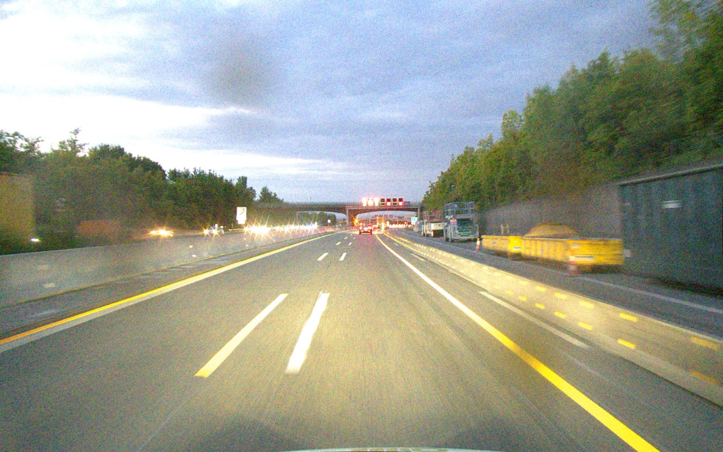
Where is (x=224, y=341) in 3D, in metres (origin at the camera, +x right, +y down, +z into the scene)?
(-1.84, 1.45, 7.82)

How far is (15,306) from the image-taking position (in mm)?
10256

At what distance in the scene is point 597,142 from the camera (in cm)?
3300

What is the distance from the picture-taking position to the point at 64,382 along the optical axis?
18.8 feet

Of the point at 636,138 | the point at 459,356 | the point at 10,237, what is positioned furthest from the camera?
the point at 636,138

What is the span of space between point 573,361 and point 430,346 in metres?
1.75

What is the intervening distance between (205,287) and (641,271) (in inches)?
435

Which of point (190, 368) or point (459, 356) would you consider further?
point (459, 356)

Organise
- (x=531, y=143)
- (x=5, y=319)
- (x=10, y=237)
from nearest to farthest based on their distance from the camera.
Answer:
(x=5, y=319)
(x=10, y=237)
(x=531, y=143)

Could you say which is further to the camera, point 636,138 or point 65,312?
point 636,138

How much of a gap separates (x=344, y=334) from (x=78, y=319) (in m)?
4.28

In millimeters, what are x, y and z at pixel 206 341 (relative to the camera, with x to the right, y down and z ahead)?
(-2076, 1457, 7821)

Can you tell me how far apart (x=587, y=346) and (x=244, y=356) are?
13.7ft

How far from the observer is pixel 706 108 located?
2109 cm

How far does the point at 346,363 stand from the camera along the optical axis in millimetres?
6627

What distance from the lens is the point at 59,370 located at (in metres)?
6.18

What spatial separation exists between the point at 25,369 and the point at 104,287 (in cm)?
726

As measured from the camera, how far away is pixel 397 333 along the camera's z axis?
8.50m

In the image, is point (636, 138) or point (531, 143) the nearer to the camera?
point (636, 138)

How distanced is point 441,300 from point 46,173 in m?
74.9

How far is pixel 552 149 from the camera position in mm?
39164

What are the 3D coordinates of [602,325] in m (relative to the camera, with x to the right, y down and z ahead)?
(2.99, 1.25, 7.75)

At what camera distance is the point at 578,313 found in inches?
338
